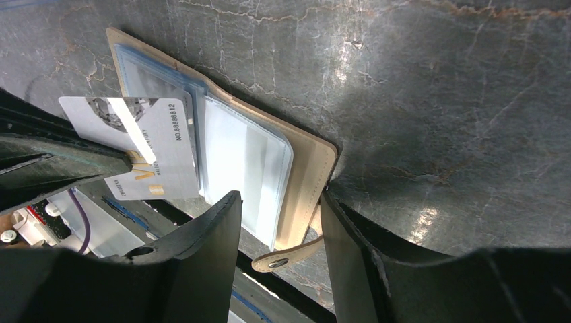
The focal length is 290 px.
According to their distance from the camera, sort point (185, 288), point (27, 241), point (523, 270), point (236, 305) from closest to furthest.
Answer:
1. point (523, 270)
2. point (185, 288)
3. point (236, 305)
4. point (27, 241)

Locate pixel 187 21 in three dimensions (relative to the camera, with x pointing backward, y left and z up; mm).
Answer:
(-141, 47, 69)

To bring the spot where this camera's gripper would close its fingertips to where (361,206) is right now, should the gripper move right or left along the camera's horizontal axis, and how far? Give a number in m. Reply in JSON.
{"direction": "right", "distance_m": 0.039}

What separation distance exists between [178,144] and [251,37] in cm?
7.5

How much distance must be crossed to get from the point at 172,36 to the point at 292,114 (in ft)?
0.258

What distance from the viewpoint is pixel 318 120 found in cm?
12.8

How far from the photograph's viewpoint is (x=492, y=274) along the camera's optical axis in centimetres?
3.3

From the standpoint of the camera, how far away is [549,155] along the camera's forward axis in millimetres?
86

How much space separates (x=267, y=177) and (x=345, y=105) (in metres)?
0.063

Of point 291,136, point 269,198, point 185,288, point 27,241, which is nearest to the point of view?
point 185,288

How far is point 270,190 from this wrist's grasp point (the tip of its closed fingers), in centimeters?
1.6

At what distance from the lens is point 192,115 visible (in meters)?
0.167

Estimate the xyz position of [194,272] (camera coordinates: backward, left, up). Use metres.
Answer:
(-0.070, 0.022, -0.027)

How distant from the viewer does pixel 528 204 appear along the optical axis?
9.7 centimetres

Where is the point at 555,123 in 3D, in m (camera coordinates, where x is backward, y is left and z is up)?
(-0.081, -0.076, 0.011)

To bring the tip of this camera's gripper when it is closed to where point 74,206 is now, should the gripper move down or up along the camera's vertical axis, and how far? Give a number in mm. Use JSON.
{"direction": "down", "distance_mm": 80}

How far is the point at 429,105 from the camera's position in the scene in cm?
9.8

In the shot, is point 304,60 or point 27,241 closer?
point 304,60

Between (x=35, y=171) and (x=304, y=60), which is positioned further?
(x=35, y=171)

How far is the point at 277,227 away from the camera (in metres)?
0.181

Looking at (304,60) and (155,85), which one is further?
(155,85)

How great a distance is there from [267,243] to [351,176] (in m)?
0.089

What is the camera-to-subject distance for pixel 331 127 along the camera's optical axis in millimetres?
126

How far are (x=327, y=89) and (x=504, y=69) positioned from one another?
0.057 m

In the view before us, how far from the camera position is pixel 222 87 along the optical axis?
0.152 metres

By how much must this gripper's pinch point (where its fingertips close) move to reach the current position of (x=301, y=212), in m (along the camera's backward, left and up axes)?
(-0.013, -0.011, -0.011)
